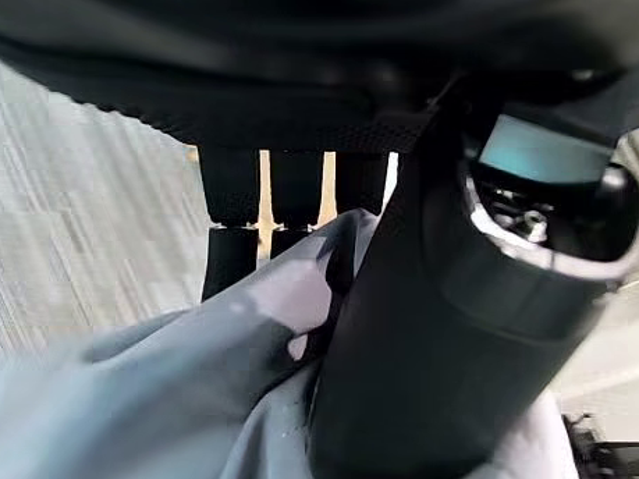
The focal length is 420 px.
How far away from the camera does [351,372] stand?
2.95 inches

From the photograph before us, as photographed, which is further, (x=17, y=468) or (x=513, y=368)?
(x=17, y=468)

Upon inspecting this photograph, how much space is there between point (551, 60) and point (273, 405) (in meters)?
0.078

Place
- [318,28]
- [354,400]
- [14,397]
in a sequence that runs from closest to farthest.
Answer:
[318,28] → [354,400] → [14,397]

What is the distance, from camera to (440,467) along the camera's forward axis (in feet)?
0.242

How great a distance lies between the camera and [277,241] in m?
0.129

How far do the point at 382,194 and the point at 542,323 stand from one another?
0.245ft

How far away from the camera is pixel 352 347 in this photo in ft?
0.246

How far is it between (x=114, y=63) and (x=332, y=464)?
0.076 meters

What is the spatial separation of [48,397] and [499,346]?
0.329 feet

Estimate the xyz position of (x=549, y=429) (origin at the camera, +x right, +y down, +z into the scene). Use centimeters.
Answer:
(4.2, 3.5, 7.7)

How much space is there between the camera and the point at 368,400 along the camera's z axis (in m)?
0.073

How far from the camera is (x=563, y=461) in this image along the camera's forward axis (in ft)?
0.250

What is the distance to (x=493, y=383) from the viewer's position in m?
0.065

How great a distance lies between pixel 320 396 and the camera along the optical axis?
83mm

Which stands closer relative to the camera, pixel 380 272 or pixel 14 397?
pixel 380 272

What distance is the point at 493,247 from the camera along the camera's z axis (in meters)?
0.054

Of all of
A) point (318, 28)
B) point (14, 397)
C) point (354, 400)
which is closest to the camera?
point (318, 28)

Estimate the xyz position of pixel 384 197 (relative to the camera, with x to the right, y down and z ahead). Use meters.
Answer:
(0.020, -0.013, 0.129)

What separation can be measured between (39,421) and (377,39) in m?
0.109

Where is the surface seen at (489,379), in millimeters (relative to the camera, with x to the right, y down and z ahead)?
(26, 21, 64)

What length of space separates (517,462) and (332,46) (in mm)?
74

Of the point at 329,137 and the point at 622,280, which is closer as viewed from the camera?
the point at 622,280
